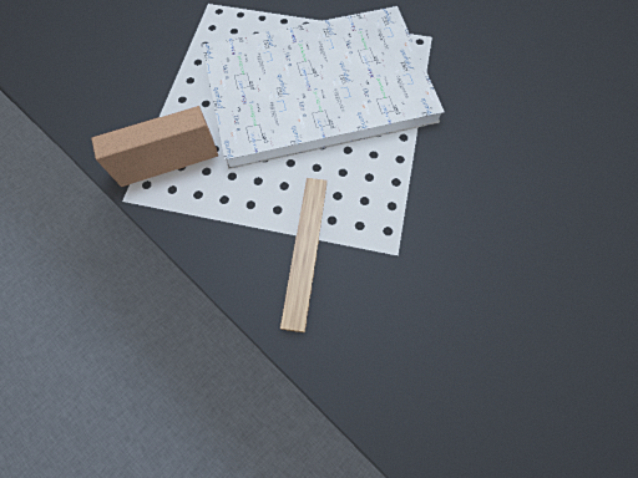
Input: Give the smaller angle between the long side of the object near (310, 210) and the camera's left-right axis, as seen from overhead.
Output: Approx. 82°.
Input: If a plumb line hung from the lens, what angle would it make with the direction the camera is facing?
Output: Approx. 22°.
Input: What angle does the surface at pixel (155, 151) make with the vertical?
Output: Approx. 0°.
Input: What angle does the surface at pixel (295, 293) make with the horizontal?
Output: Approx. 0°.
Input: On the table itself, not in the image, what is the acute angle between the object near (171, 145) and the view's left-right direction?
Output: Approx. 21°.
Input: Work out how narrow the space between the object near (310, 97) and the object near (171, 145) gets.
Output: Approx. 0.3 in.
